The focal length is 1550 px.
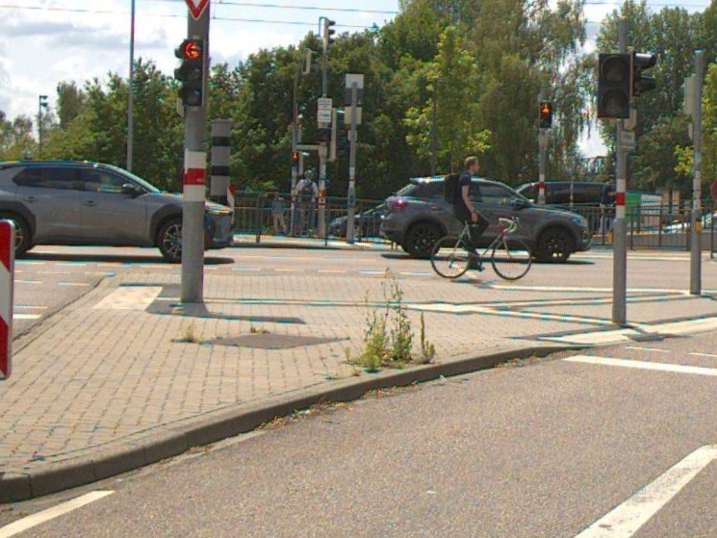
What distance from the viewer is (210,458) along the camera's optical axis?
8895mm

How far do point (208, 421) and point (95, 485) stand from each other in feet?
5.50

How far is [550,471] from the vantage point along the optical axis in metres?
8.94

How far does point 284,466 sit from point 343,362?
423 centimetres

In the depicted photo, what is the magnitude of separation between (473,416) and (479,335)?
5872 mm

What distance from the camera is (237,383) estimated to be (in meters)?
11.4

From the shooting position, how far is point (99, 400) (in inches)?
408

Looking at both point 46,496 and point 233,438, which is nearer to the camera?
point 46,496

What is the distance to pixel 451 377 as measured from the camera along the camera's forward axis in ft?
42.5

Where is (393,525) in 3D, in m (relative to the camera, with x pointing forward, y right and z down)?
(7.31, 0.16, 1.13)

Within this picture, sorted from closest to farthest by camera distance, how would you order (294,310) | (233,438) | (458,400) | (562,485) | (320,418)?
(562,485) → (233,438) → (320,418) → (458,400) → (294,310)

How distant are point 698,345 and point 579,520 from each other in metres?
8.95

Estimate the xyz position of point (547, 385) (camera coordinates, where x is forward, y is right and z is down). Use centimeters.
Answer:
(1248, 152, 90)

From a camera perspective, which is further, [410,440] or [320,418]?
[320,418]

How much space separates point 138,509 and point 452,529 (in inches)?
61.2

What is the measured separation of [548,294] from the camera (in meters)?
22.7

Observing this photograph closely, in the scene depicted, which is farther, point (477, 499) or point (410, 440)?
point (410, 440)

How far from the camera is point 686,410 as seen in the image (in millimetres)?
11383

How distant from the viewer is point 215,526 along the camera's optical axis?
7188 millimetres

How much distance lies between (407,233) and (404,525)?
2304cm

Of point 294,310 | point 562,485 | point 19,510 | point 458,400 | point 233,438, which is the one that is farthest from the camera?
point 294,310

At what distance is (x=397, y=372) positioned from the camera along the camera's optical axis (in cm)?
1243

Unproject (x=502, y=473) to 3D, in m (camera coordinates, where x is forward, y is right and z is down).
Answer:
(8.64, 0.80, 1.09)
